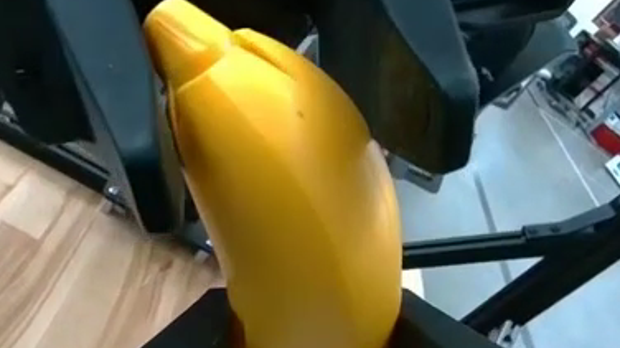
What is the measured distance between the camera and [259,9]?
13.9 cm

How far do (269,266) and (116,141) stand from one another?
0.100ft

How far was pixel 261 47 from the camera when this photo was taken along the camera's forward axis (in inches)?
3.42

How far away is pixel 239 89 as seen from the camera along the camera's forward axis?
8.1 centimetres

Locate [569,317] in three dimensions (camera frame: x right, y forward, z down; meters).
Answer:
(1.516, 3.180, 0.846)

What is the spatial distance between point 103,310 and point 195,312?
383mm

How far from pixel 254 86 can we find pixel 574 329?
350.8 cm

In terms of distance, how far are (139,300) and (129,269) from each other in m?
0.035

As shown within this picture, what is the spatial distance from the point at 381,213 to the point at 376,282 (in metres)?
0.012

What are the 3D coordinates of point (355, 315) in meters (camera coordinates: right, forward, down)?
(0.007, 0.087, 0.023)

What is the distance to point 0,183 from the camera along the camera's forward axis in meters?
0.463

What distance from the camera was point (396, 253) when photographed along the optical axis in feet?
0.309

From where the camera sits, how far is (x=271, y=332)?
0.088 metres

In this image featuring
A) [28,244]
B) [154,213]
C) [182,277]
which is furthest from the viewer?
[182,277]

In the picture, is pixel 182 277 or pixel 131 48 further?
pixel 182 277

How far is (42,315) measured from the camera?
39.4 cm

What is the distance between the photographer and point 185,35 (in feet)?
0.276

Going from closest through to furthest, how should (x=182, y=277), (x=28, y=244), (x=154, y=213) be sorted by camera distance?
(x=154, y=213) → (x=28, y=244) → (x=182, y=277)

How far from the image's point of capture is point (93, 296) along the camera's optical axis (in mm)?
433

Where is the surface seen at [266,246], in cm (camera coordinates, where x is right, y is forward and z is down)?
(-0.7, 8.4, 1.2)

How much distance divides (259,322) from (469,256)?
478mm

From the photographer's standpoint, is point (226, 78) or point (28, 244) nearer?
point (226, 78)

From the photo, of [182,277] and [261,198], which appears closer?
[261,198]
